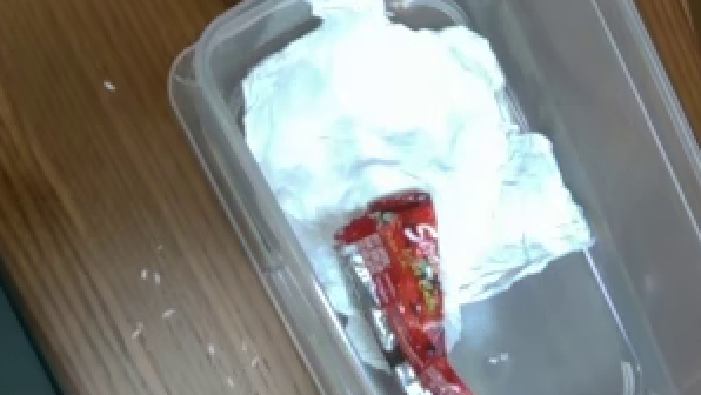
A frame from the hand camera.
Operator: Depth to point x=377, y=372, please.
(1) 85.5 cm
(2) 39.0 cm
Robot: 2
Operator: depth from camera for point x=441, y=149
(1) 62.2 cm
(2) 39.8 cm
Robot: 2
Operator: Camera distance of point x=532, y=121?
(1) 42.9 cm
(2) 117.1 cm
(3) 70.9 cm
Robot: 1
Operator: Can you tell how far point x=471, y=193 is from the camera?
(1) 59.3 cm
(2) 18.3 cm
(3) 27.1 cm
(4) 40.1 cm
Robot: 4
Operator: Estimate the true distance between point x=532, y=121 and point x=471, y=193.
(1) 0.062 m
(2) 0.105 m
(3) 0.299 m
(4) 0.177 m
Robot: 1
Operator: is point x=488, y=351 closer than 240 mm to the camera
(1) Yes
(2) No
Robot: 2
